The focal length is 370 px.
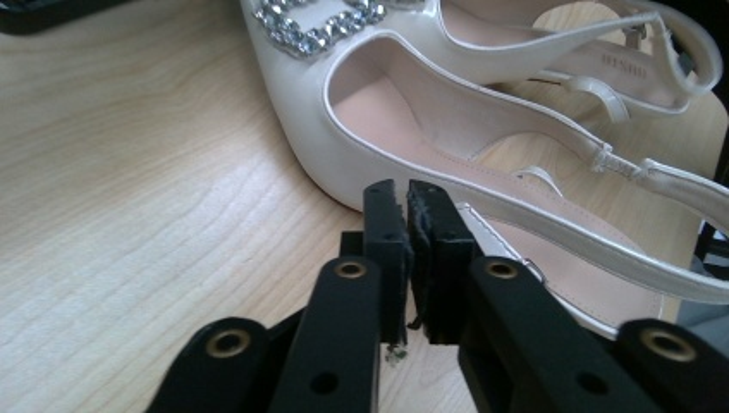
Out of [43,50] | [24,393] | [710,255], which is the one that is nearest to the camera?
[24,393]

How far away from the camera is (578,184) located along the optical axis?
0.871ft

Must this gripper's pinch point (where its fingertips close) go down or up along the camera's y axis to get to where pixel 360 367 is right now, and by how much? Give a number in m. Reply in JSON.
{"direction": "down", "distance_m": 0.020}

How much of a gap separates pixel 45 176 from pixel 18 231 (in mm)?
22

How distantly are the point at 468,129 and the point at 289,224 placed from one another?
10.0 cm

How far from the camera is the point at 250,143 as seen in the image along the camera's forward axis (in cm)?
17.8

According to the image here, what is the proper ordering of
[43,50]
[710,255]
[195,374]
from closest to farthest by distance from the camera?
[195,374] < [43,50] < [710,255]

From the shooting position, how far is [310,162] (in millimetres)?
171

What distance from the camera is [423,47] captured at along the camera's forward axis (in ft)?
0.63

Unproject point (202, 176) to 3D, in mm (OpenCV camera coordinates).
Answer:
(-71, -13, 164)

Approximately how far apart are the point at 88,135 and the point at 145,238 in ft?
0.16

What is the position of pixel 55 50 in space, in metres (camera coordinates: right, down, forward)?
(-0.132, -0.067, 0.158)

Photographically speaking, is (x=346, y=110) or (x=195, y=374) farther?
(x=346, y=110)

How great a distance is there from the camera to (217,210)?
16.1 centimetres

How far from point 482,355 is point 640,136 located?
34.8 cm

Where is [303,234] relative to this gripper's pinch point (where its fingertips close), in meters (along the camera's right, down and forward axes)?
(-0.038, 0.011, 0.061)

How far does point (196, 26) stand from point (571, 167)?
10.12 inches

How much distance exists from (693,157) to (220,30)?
418 mm

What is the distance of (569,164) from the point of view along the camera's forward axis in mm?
270

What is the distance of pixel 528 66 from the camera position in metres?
0.21

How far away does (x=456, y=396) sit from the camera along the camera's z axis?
175 mm

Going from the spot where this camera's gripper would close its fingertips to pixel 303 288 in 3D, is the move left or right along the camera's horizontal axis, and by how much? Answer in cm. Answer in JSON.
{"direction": "left", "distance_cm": 3.7}

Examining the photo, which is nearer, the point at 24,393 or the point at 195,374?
the point at 195,374

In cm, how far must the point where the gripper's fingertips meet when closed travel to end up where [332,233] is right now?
7.2

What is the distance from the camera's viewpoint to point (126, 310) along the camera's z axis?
0.445ft

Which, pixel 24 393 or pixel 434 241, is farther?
pixel 24 393

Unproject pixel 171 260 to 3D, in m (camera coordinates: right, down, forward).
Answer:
(-0.077, 0.021, 0.147)
